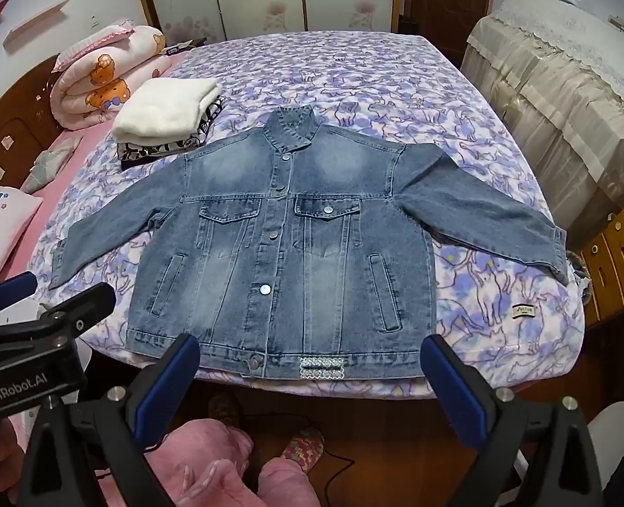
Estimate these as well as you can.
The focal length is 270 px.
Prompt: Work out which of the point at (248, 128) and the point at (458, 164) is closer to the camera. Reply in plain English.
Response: Checking the point at (248, 128) against the point at (458, 164), the one with less depth is the point at (458, 164).

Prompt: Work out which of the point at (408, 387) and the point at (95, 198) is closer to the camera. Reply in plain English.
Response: Checking the point at (408, 387) against the point at (95, 198), the one with less depth is the point at (408, 387).

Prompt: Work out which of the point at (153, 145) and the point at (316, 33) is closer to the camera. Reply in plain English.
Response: Checking the point at (153, 145) against the point at (316, 33), the one with less depth is the point at (153, 145).

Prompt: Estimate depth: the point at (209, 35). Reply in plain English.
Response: The z-distance from the camera to the point at (209, 35) is 172.2 cm.

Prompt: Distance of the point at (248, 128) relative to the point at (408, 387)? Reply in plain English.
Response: Between the point at (408, 387) and the point at (248, 128), the distance is 71.9 cm.

